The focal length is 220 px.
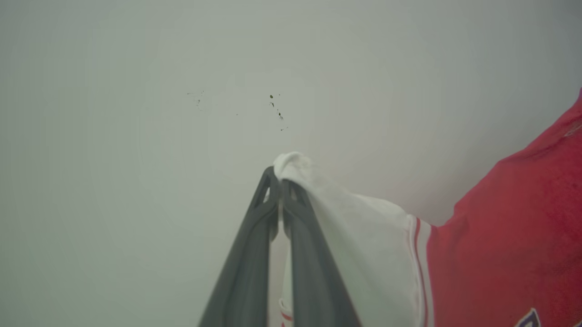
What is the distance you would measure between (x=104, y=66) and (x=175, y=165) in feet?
0.65

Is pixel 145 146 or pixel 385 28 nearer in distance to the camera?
pixel 145 146

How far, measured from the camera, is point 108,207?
0.34 metres

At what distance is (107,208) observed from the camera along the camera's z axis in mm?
344

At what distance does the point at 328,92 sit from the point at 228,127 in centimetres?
18.4

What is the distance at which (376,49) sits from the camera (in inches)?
15.72

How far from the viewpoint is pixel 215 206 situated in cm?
38.5

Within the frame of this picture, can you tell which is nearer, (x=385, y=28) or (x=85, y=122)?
(x=85, y=122)

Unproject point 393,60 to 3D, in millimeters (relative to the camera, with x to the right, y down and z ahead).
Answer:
(186, -175, 402)

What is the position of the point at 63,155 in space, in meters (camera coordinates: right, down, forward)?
(-0.369, 0.000, 0.343)

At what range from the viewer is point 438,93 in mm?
419

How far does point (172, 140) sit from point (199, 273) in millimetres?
223

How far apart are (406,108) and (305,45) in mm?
220

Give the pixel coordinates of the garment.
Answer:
(500, 236)

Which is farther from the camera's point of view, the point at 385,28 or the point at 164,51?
the point at 385,28

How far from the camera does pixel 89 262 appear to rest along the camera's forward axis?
275 mm

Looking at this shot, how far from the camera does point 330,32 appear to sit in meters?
0.38

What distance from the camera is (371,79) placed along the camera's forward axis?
402mm
